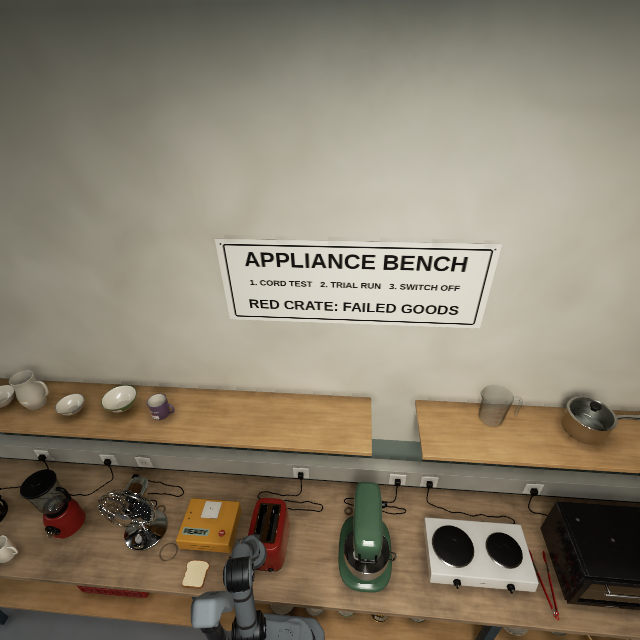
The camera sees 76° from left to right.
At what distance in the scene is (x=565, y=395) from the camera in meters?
1.76

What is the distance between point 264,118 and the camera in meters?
1.21

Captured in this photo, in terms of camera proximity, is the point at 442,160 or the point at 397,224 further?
the point at 397,224

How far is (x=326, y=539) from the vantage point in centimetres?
200.8

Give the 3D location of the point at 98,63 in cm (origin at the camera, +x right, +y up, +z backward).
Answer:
(-63.4, 73.4, -116.6)

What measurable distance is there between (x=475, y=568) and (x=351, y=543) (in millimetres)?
558

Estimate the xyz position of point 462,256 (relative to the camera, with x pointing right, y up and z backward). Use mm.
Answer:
(494, 220, -1413)

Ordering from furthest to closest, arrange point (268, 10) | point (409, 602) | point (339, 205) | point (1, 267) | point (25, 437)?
point (25, 437) > point (409, 602) > point (1, 267) > point (339, 205) > point (268, 10)

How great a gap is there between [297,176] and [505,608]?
1968 mm

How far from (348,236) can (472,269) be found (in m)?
0.45

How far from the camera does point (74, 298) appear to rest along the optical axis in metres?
1.69

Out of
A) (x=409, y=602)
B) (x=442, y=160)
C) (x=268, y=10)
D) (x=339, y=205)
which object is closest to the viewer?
(x=268, y=10)

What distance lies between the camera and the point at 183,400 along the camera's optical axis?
1.88m

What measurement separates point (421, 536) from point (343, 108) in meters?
1.92

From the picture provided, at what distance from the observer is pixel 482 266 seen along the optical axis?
4.686 ft

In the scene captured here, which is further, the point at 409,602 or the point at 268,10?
the point at 409,602

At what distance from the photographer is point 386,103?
3.806 feet

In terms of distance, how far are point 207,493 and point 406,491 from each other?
1081 mm

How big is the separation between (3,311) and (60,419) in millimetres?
528

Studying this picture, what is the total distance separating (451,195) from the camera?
1297mm

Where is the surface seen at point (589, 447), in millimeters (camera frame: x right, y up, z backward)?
(1079, -511, -1631)

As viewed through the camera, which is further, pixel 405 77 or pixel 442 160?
pixel 442 160

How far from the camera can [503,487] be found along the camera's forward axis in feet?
6.77
